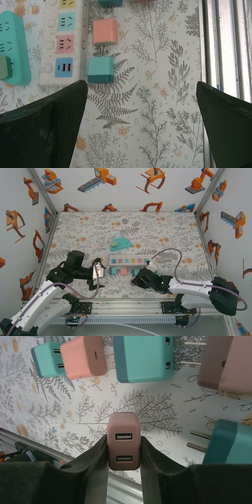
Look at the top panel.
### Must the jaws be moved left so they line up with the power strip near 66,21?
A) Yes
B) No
A

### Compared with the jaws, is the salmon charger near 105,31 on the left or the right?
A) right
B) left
B

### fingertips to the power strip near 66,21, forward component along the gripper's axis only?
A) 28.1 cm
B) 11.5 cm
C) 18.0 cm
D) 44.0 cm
C

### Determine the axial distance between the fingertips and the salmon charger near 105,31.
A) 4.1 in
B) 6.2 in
B

